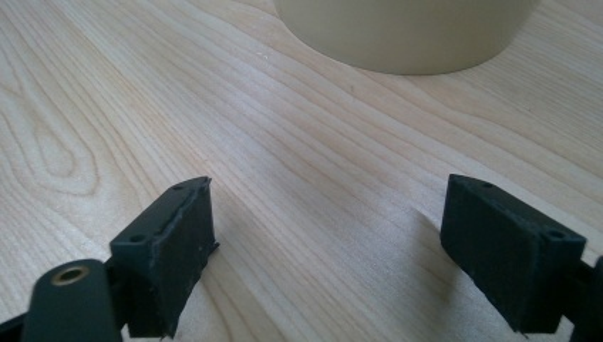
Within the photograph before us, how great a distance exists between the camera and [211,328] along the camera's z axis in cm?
9.0

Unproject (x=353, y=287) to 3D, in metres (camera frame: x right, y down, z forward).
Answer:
(0.016, 0.036, 0.095)

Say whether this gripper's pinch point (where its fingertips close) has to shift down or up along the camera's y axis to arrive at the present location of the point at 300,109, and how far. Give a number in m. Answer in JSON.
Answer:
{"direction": "up", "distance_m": 0.033}

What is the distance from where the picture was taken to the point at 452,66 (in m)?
0.14

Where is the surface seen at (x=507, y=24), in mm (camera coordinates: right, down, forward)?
(86, -60, 127)

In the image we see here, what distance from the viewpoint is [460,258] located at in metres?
0.09

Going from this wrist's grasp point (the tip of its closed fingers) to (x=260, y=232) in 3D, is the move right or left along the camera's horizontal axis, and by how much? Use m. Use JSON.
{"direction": "left", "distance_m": 0.022}

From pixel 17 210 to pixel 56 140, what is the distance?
0.03 metres

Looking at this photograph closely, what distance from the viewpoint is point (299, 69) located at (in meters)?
0.14

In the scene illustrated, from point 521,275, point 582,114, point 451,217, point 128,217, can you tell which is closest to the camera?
point 521,275

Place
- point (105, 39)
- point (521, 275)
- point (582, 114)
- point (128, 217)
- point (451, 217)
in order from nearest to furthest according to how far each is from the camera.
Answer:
1. point (521, 275)
2. point (451, 217)
3. point (128, 217)
4. point (582, 114)
5. point (105, 39)

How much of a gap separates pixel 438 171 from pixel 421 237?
0.03 m

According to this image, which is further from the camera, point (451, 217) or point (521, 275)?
point (451, 217)

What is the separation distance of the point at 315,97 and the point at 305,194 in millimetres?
46

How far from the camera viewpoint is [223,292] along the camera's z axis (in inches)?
3.72

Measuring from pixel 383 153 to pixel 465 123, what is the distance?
0.127 feet

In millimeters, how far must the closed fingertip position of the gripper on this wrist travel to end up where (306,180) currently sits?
8

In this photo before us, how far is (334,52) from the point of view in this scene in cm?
14.3

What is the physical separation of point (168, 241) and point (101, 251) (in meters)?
0.06

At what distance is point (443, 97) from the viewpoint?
13.3 centimetres

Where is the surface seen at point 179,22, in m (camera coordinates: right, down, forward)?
(-0.063, -0.077, 0.160)

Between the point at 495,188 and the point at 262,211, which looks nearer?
the point at 495,188

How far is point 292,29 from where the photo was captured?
154mm

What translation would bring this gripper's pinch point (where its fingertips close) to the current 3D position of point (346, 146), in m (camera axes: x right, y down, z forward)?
(0.009, -0.016, 0.009)

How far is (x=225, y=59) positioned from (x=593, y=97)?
16.4cm

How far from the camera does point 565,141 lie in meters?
0.12

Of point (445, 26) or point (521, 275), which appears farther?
point (445, 26)
